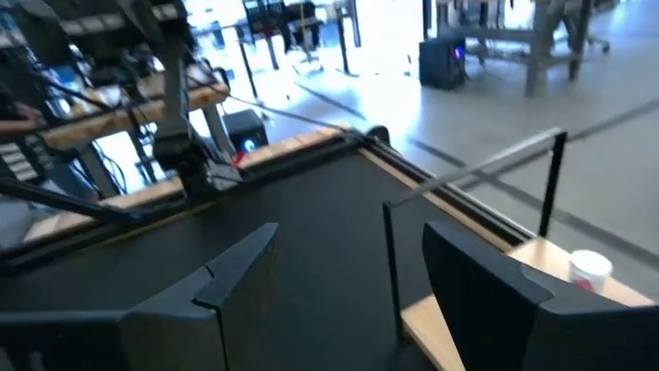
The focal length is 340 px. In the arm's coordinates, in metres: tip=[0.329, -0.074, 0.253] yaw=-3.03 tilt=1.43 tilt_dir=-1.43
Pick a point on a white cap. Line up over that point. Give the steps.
White cap: at (591, 263)
Where the gripper would land: below the image
Offset right in the image: about 0.178 m
Offset up in the image: about 0.118 m
Image right, in the arm's axes = (cos(yaw), sin(yaw)) = (cos(-3.03), sin(-3.03)) = (-0.994, -0.111)
Image up, in the arm's axes = (-sin(yaw), cos(yaw)) = (0.111, -0.994)
Move = offset right * image right + offset up * image up = 0.178 * (-0.994, -0.111) + 0.118 * (0.111, -0.994) = (-0.164, -0.137) m
Target = tip + move = (0.329, -0.074) + (-0.164, -0.137) = (0.165, -0.211) m
Distance to move = sqrt((-0.164)^2 + (-0.137)^2) = 0.214 m
Lined up before moving (within 0.02 m)? 0.214 >= 0.02, so no
